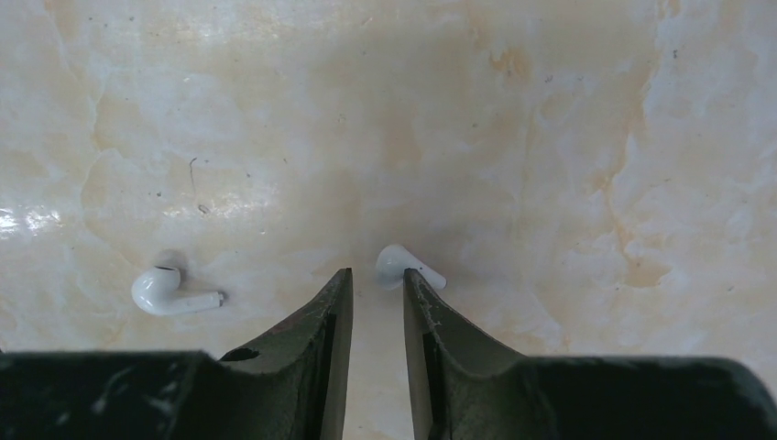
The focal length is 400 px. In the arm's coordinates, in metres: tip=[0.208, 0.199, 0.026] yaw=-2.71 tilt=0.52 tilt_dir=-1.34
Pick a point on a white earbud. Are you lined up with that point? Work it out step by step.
White earbud: pixel (158, 297)
Where the gripper would land: (375, 262)
Error right in the image ≈ -0.081 m
Error up in the image ≈ -0.007 m
Image right, in the arm's axes = (cos(yaw), sin(yaw)) = (cos(-2.71), sin(-2.71)) = (-0.908, -0.418)
Image up, in the arm's axes = (-sin(yaw), cos(yaw)) = (0.418, -0.908)
Move = error right * image right + error up * image up = -0.081 * (-0.908, -0.418) + (-0.007) * (0.418, -0.908) = (0.071, 0.040) m
Target = tip + move = (0.208, 0.199) + (0.071, 0.040) = (0.279, 0.239) m
Distance to move = sqrt(0.071^2 + 0.040^2) = 0.081 m
Lined up (within 0.02 m)? 0.081 >= 0.02, so no
